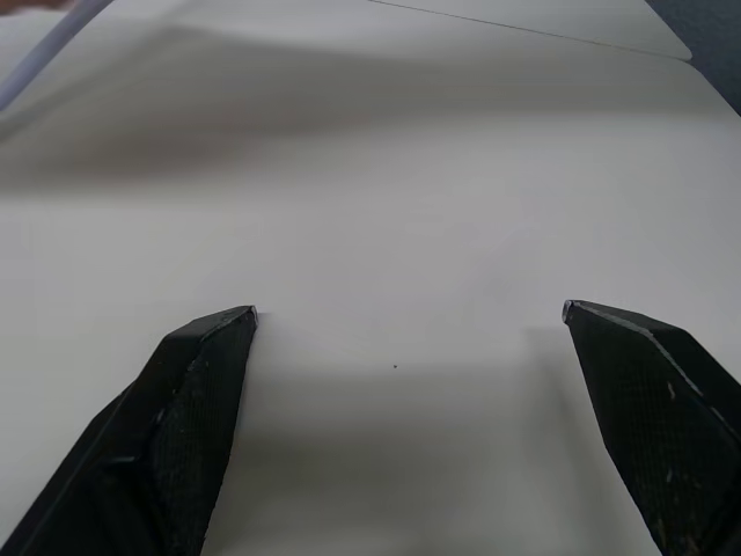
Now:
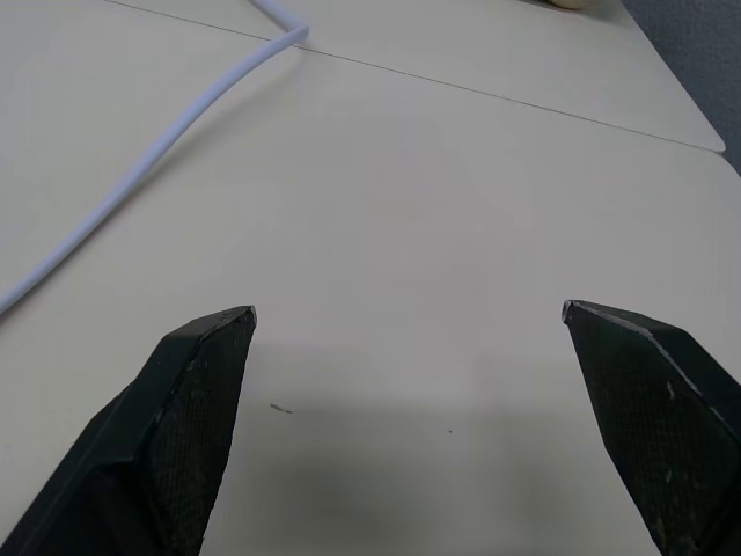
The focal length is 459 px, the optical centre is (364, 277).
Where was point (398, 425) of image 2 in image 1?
[306, 365]
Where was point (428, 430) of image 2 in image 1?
[345, 367]
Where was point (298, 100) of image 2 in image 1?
[195, 21]
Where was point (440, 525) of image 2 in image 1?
[357, 479]
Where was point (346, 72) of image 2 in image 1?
out of view
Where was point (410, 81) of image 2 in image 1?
out of view
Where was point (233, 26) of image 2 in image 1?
out of view
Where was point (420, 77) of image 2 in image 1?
out of view
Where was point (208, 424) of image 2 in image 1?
on the gripper
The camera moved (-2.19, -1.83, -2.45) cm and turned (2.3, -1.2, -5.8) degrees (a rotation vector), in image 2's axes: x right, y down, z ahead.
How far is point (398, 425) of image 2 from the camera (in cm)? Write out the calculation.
Match in image 1: (306, 365)
Lens distortion: small
Without the rotation = (306, 365) rotated by (-2.3, 1.2, 5.8) degrees = (306, 378)
Shift in x = 306 - 398 = -92 px
Pixels from centre = 306 - 364 = -58 px
Depth = (focal length * move right - pixels from centre * move ahead) / shift = (459 * (-2.19) - (-58) * (-2.45)) / (-92) = (-1005.21 - 142.1) / (-92) = -1147.31 / (-92) = 12.5 cm
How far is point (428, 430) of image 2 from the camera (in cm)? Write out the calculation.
Match in image 1: (345, 367)
Lens distortion: small
Without the rotation = (345, 367) rotated by (-2.3, 1.2, 5.8) degrees = (344, 384)
Shift in x = 344 - 428 = -84 px
Pixels from centre = 344 - 364 = -20 px
Depth = (focal length * move right - pixels from centre * move ahead) / shift = (459 * (-2.19) - (-20) * (-2.45)) / (-84) = (-1005.21 - 49) / (-84) = -1054.21 / (-84) = 12.6 cm
